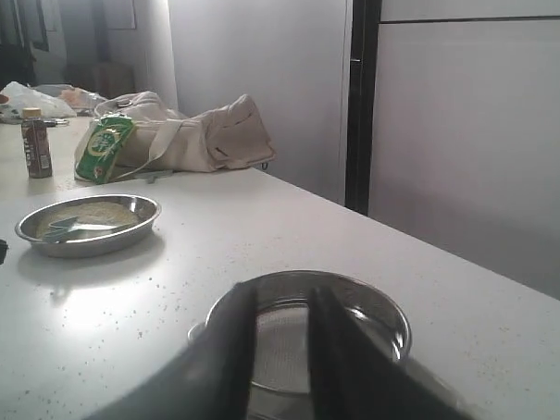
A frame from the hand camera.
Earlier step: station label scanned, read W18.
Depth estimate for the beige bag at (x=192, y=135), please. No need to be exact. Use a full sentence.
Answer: The beige bag at (x=192, y=135) has a depth from the camera of 4 feet.
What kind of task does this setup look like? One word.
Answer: Scooping
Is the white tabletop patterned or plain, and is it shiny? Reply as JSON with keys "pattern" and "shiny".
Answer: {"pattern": "plain", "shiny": true}
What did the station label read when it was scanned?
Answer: The station label read W18.
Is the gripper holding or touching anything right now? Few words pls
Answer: Nothing that I can see
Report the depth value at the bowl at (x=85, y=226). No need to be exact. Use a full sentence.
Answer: The camera sees the bowl at (x=85, y=226) at a depth of 3 feet.
